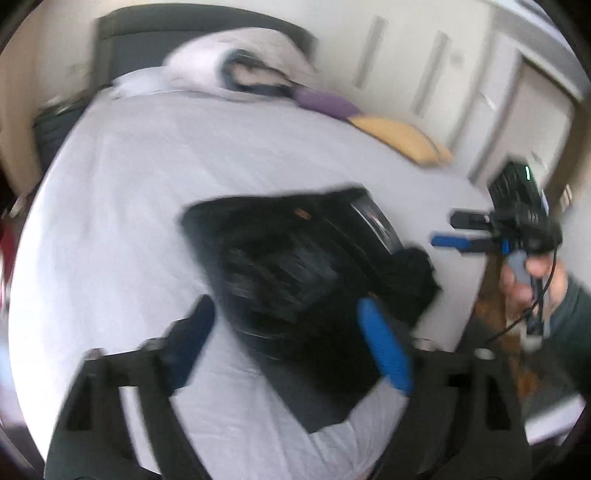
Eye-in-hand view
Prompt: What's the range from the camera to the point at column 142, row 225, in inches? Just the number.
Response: 9.7

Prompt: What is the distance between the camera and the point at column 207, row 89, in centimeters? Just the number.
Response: 86.3

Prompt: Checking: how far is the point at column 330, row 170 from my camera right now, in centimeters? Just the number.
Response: 49.3

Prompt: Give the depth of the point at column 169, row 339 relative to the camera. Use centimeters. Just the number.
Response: 7.4

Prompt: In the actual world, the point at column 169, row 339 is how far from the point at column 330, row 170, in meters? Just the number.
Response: 0.484

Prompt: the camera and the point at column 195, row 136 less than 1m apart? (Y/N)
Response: Y

